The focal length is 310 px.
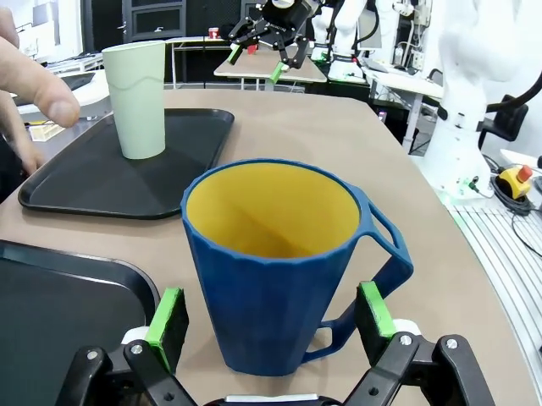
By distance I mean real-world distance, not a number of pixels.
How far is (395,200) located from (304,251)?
22.7 cm

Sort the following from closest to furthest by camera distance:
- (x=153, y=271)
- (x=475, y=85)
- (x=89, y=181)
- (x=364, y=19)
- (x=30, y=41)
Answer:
(x=153, y=271)
(x=89, y=181)
(x=475, y=85)
(x=364, y=19)
(x=30, y=41)

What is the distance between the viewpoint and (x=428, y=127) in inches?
124.88

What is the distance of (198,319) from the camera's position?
0.680 feet

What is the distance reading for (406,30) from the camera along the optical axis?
3.682m

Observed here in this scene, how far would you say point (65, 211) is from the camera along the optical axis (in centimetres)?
28.9

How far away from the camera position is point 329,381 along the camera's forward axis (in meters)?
0.172

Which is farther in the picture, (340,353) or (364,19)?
(364,19)

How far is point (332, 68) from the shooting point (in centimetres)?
161.5

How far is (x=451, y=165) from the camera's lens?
60.8cm

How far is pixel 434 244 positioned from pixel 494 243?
0.373 m

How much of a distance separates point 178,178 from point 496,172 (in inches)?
34.81

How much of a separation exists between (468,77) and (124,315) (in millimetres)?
735

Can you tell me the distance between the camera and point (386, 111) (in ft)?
7.907

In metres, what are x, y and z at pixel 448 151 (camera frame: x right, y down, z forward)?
(0.401, -0.127, 0.604)

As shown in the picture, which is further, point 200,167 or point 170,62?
point 170,62

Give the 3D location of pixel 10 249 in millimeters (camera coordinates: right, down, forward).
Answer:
(-258, 42, 224)

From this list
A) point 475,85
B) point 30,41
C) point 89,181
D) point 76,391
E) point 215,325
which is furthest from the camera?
point 30,41

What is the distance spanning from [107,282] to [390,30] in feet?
10.867

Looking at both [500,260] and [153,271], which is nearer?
[153,271]

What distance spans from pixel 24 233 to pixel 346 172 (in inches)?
16.15

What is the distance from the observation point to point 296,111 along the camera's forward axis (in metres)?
0.616

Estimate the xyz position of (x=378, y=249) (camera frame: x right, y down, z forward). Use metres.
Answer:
(0.103, 0.039, 0.281)
